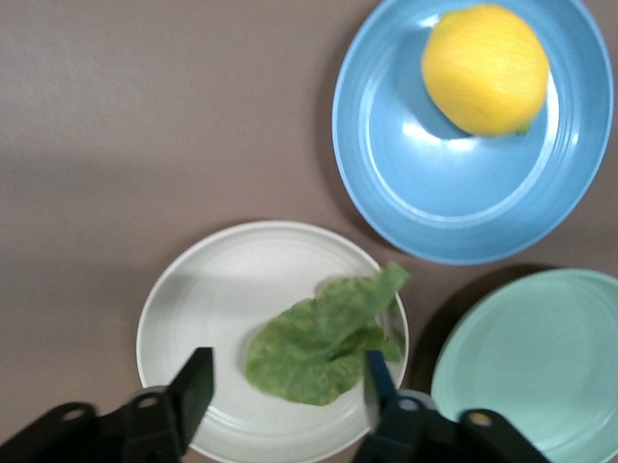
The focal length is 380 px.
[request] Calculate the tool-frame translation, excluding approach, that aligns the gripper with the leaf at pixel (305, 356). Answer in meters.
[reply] Right by 0.005 meters, down by 0.041 meters.
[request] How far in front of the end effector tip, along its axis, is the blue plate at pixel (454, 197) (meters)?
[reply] ~0.122 meters.
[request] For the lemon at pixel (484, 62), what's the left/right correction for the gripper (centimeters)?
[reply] Right by 10.5 centimeters.
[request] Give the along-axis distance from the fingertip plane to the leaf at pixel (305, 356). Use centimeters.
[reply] ~11.9 centimeters.
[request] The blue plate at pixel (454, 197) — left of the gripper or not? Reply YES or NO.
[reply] NO.
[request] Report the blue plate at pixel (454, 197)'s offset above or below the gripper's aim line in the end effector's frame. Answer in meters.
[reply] Up by 0.081 meters.
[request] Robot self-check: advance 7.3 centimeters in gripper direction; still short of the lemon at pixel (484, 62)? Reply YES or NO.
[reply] NO.
